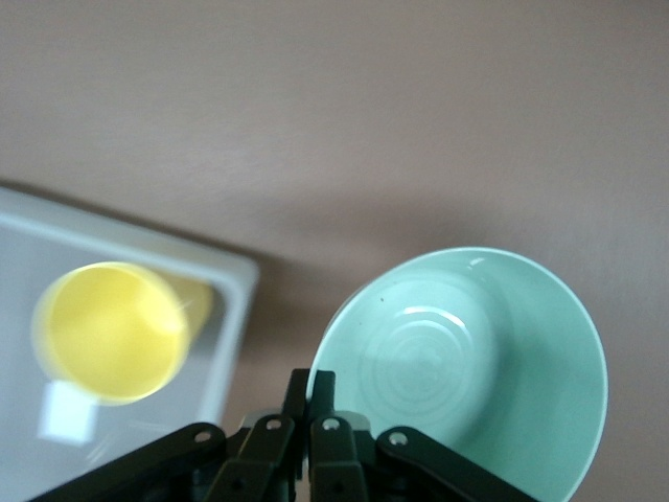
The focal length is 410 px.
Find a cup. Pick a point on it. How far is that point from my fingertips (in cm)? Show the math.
Where the fingertips would meet: pixel (312, 408), depth ≈ 16.4 cm
Cup: pixel (117, 324), depth ≈ 27.1 cm
Forward = object depth − fingertip depth = 27.1 − 16.4 = 10.7 cm
Right of the fingertips ≈ -13.8 cm
Down from the fingertips ≈ -1.6 cm
Straight-line distance = √(forward² + right² + down²) = √(10.7² + (-13.8)² + (-1.6)²) = 17.5 cm
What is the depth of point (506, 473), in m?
0.174
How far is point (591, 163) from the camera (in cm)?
28.9
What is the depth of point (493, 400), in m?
0.197
